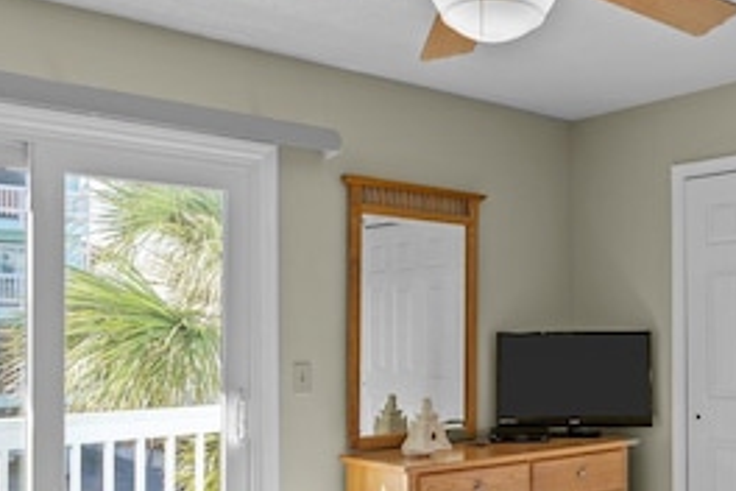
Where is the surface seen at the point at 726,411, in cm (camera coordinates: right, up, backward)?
(157, -72, -385)

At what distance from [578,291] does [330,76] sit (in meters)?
1.65

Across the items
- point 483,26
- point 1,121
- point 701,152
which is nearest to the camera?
point 483,26

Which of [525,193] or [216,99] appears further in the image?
[525,193]

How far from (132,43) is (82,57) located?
0.19 meters

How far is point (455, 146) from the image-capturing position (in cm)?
430

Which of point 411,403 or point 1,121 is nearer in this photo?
point 1,121

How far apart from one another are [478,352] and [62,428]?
180 centimetres

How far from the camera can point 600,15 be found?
3159mm

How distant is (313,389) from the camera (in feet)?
12.4

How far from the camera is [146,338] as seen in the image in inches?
139

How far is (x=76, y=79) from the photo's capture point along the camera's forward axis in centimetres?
334

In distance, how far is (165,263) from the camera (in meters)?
3.57

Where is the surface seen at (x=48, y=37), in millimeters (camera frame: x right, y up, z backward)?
(-1004, 658, -3304)

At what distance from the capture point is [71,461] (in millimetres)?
3352

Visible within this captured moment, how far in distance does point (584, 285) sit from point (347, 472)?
1.58 m

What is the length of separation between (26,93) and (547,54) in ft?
5.99

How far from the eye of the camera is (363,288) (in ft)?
12.9

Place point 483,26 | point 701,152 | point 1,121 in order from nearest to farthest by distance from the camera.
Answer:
point 483,26 < point 1,121 < point 701,152

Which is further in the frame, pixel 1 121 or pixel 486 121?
pixel 486 121

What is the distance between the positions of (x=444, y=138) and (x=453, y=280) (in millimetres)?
642

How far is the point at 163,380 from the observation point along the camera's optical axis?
355 centimetres

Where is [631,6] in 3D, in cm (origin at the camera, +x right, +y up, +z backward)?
(61, 54, -212)
